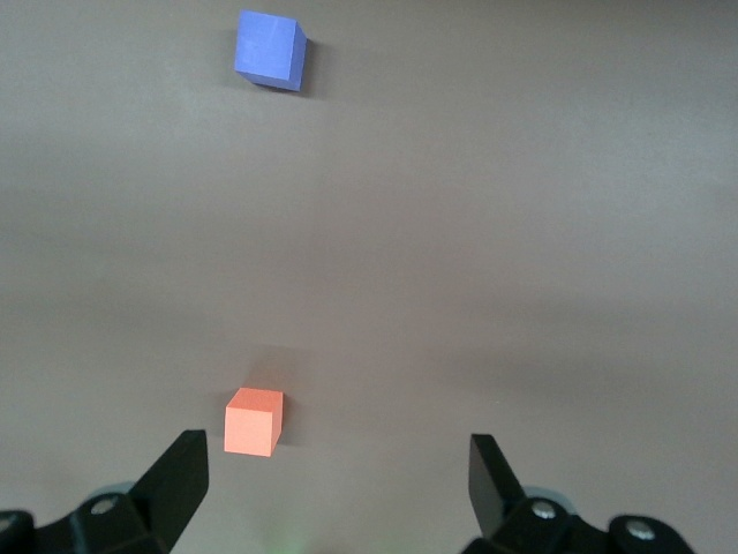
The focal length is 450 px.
With the gripper at the image centre, which of its sides is more likely to bump the orange block at column 255, row 409, left or right?

left

If the robot shifts sideways to the camera's right, does it go toward or away from the orange block at column 255, row 409?

away from

